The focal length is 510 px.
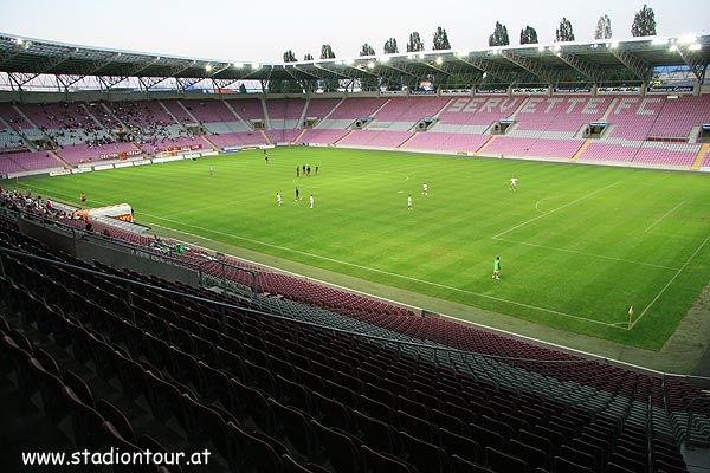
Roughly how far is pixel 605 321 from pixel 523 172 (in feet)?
124

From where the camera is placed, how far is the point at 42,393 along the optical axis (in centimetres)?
508

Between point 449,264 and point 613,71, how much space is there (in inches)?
2345

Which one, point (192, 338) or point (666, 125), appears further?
point (666, 125)

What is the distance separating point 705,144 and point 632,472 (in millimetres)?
63728

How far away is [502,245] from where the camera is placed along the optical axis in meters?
29.4

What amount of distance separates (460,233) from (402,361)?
21280 mm

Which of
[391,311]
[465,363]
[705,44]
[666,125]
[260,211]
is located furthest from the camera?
[666,125]

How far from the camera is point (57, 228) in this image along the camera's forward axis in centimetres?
1783

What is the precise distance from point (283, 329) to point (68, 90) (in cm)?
7931

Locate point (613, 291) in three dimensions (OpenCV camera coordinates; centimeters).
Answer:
(1146, 244, 2270)

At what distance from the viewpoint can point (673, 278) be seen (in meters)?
24.1

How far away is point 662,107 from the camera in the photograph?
6644cm

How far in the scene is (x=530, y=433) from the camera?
6.93m

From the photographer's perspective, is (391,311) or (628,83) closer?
(391,311)

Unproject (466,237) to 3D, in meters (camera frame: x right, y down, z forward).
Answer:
(6.76, 0.04, 30.97)

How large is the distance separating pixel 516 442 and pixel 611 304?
57.2 feet

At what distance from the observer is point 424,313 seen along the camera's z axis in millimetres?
20797

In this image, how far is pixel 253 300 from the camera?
15656 millimetres

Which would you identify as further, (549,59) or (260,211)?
(549,59)

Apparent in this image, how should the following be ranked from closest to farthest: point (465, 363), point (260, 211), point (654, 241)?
point (465, 363) < point (654, 241) < point (260, 211)

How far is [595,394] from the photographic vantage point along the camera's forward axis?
11.7 m

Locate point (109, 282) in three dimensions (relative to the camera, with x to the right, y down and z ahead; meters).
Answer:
(-5.02, 0.93, 10.48)
